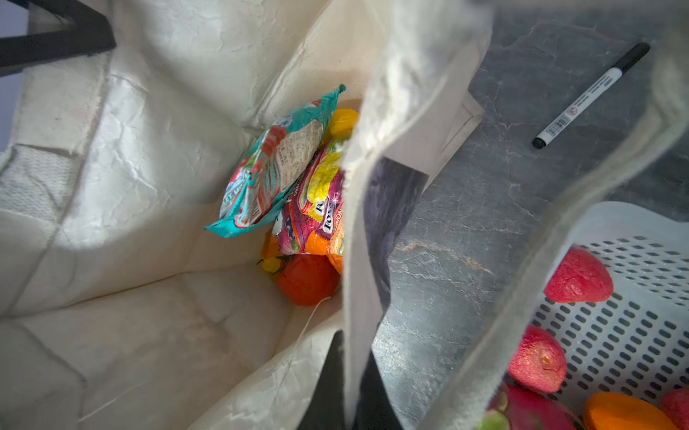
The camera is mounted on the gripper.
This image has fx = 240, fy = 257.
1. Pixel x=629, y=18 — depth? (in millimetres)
268 millimetres
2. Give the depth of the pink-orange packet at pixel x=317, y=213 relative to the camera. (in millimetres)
236 millimetres
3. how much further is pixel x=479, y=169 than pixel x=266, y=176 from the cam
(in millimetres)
88 millimetres
